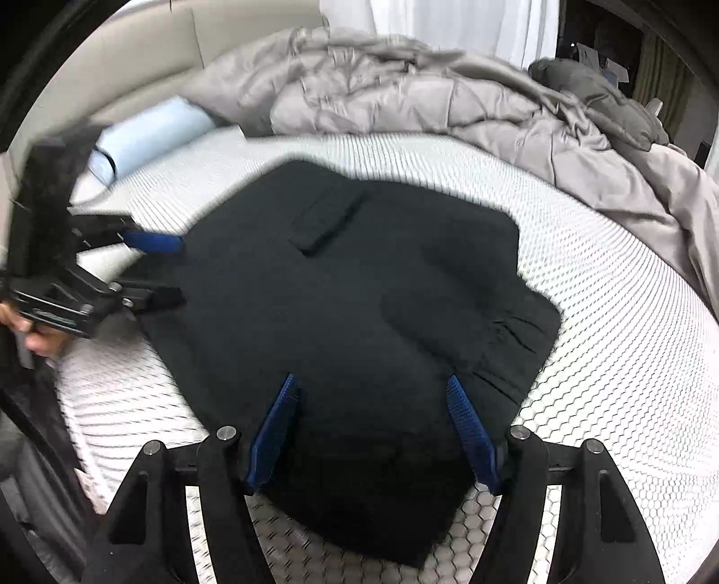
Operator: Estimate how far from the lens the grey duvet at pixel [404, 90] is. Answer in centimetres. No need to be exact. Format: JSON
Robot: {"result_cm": 48}
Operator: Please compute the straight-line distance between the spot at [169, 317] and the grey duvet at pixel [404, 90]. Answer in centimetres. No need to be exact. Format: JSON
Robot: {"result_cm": 63}
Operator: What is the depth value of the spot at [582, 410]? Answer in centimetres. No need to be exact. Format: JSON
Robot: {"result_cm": 15}
